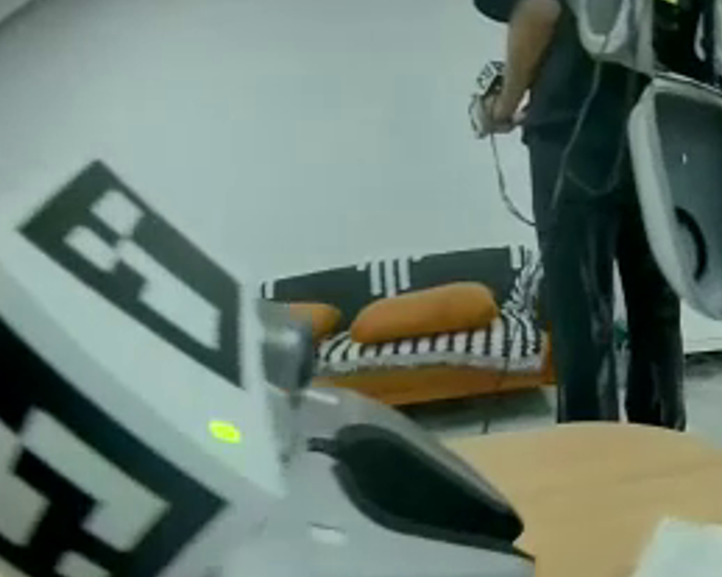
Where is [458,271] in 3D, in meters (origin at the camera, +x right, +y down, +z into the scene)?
(0.429, -0.085, 1.948)

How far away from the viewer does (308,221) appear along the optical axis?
7.101 ft

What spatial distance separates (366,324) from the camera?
1.536 metres

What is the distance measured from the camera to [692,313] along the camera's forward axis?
1370 millimetres

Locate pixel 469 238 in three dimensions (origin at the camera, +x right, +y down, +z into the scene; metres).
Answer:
(0.485, -0.245, 1.994)

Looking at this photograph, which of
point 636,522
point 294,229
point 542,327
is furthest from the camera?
point 294,229

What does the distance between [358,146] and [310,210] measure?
359 millimetres

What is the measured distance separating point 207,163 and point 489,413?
5.846 feet

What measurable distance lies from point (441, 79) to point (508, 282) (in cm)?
98.3

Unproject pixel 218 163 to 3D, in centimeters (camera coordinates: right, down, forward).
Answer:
(-69.1, -60.7, 223.0)

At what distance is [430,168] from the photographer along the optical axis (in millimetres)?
2016

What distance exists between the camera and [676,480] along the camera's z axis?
278mm

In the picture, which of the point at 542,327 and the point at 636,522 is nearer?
the point at 636,522

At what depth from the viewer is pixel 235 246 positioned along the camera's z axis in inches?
88.83

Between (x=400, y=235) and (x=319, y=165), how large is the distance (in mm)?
496

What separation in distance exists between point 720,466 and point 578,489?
0.151 meters

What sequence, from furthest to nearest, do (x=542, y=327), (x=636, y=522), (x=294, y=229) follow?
(x=294, y=229), (x=542, y=327), (x=636, y=522)

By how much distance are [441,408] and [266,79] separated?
5.671ft

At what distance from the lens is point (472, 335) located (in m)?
1.412

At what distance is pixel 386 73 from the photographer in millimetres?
2023

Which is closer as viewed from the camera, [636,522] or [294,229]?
[636,522]

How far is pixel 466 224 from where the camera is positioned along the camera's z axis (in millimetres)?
1994
